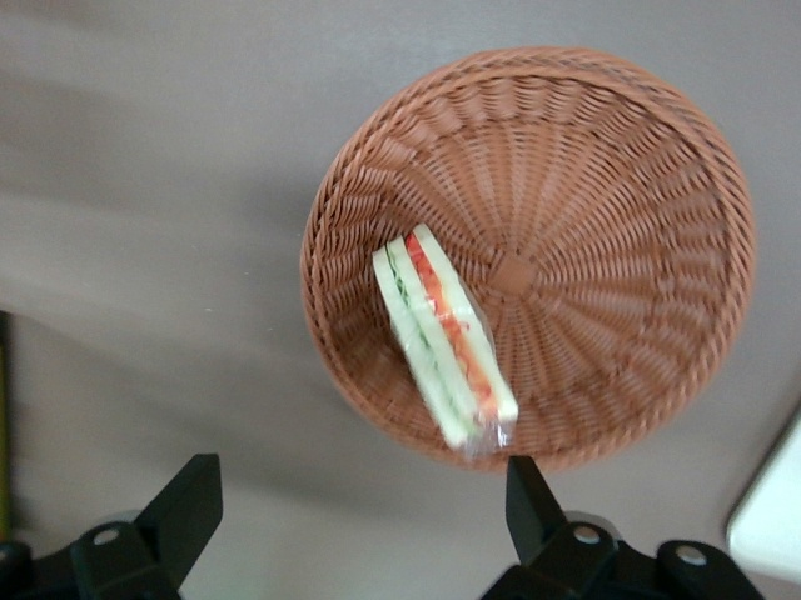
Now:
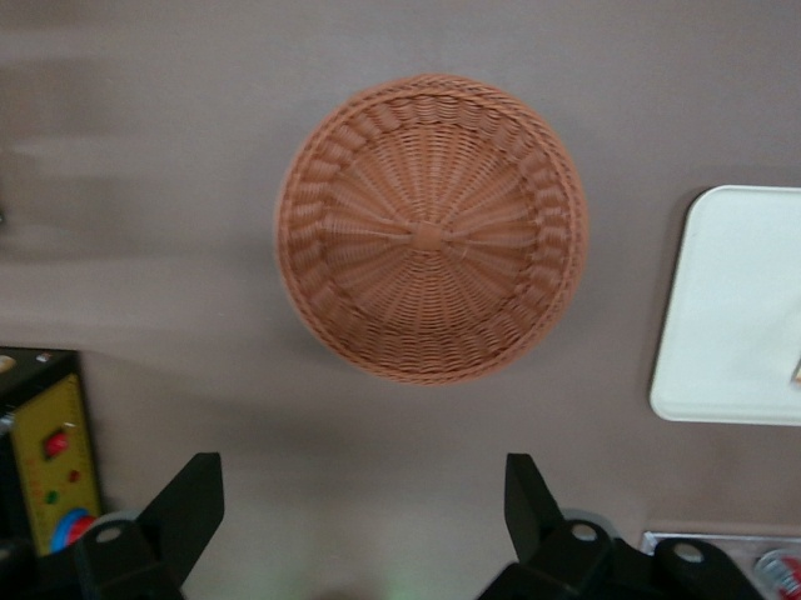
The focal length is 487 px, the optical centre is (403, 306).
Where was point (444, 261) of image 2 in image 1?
[523, 312]
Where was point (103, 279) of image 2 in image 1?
[58, 228]
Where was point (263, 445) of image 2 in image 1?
[228, 479]
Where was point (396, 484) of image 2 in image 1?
[383, 558]
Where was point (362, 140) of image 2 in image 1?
[458, 124]
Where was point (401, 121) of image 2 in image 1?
[519, 110]
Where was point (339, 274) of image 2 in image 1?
[379, 296]
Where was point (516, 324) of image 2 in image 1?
[598, 416]
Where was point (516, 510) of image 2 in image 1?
on the gripper
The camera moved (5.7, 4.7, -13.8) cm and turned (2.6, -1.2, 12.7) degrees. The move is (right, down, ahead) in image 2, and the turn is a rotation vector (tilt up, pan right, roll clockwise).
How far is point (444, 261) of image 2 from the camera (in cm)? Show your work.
Match in image 1: (523, 312)
Lens distortion: small
Corrected for the turn = (523, 312) rotated by (-2.6, 1.2, -12.7) degrees = (535, 306)
Shift in x = 535 - 444 = 91 px
Pixels from centre = 535 - 403 = 132 px
Depth = (focal length × move right - pixels from centre × move ahead) / shift = (487 × 5.7 - 132 × (-13.8)) / 91 = (2775.9 - (-1821.6)) / 91 = 4597.5 / 91 = 50.5 cm
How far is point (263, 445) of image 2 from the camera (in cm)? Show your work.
Match in image 1: (228, 479)
Lens distortion: small
Corrected for the turn = (228, 479) rotated by (-2.6, 1.2, -12.7) degrees = (281, 537)
Shift in y = 537 - 445 = 92 px
Pixels from centre = 537 - 306 = 231 px
Depth = (focal length × move down - pixels from centre × move ahead) / shift = (487 × 4.7 - 231 × (-13.8)) / 92 = (2288.9 - (-3187.8)) / 92 = 5476.7 / 92 = 59.5 cm
